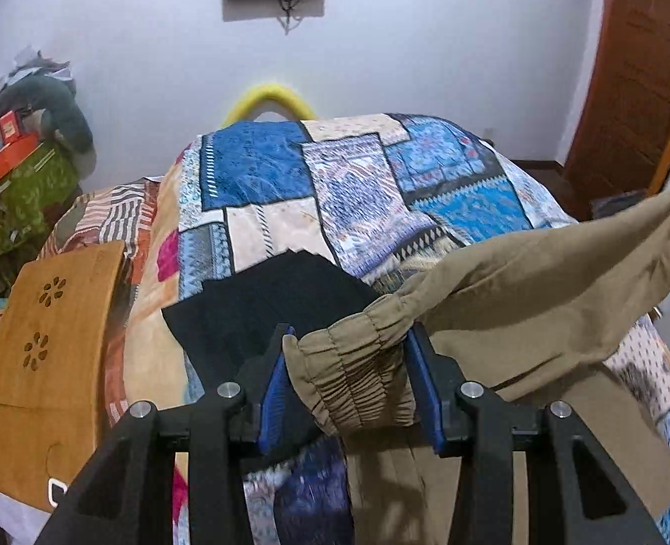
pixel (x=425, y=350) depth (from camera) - 9.5 centimetres
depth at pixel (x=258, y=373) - 8.7 centimetres
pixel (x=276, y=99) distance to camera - 113.0 centimetres
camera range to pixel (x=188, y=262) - 41.6 centimetres
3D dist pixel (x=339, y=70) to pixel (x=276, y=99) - 29.8 centimetres
